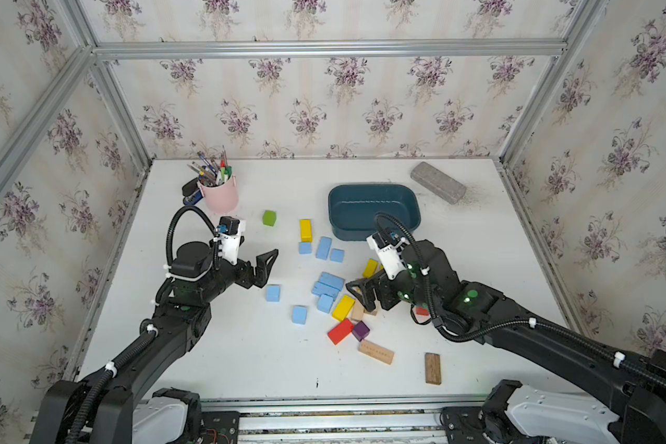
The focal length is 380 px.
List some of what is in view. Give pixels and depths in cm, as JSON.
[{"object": "pink pen cup", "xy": [222, 199], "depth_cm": 103.3}, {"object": "red rectangular block", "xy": [337, 334], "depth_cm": 87.0}, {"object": "yellow upright block", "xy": [305, 226], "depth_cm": 103.4}, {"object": "grey stone brick", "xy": [438, 181], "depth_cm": 113.7}, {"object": "purple cube block", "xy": [361, 330], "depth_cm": 85.7}, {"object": "dark wood block", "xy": [432, 360], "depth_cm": 82.6}]
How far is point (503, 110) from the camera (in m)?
1.142
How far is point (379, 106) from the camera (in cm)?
113.7
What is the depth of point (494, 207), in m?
1.121
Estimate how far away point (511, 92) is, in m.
1.095
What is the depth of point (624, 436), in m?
0.457
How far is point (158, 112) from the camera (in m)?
1.126
